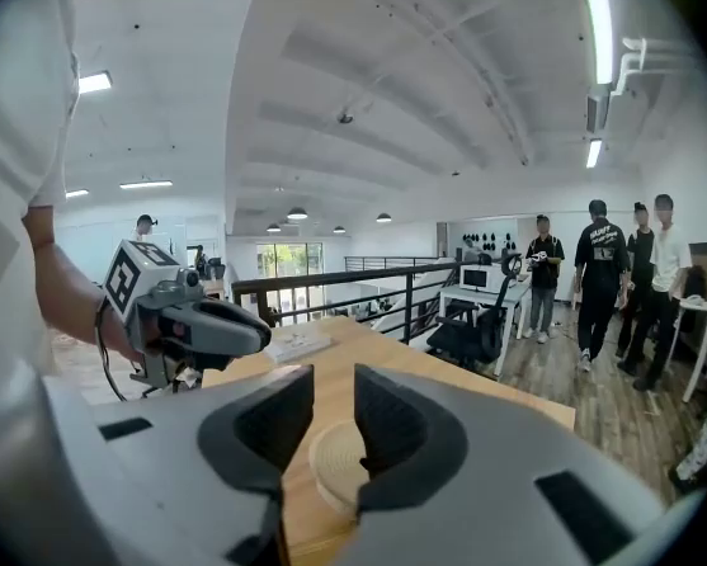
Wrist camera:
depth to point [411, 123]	117.2 in.
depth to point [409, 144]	147.3 in.
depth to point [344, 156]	168.1 in.
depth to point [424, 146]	150.4 in.
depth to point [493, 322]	49.3 in.
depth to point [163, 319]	5.1 in.
